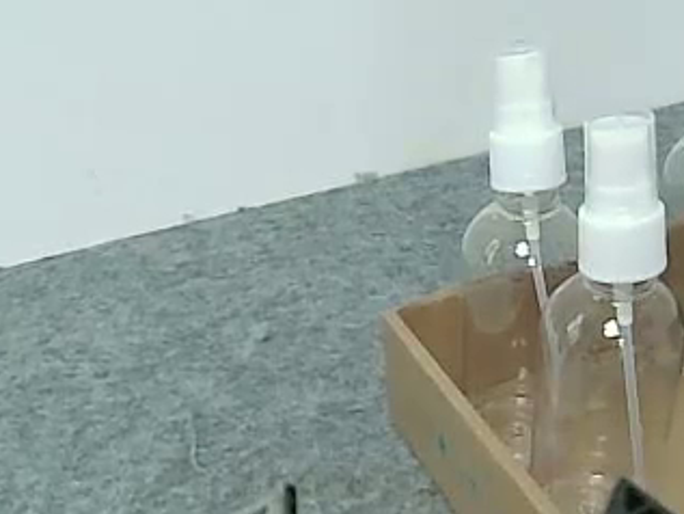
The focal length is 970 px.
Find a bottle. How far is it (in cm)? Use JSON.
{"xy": [616, 329], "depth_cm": 24.6}
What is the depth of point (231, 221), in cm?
44.2
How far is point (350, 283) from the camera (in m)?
0.397
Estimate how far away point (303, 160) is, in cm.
47.0
